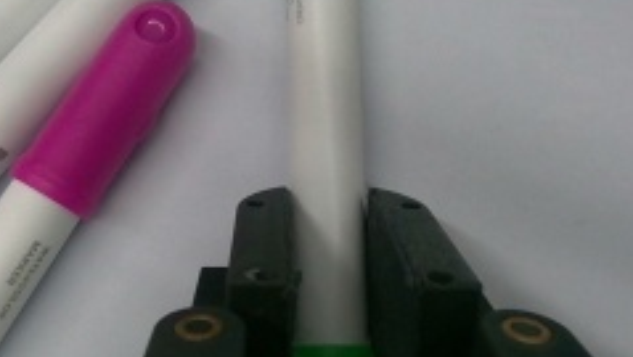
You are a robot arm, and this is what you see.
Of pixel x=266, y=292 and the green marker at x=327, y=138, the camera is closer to pixel x=266, y=292.
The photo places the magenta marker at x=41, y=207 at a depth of 10.5 cm.
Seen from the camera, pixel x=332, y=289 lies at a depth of 8.8 cm.
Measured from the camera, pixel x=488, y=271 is 11.7 cm away.
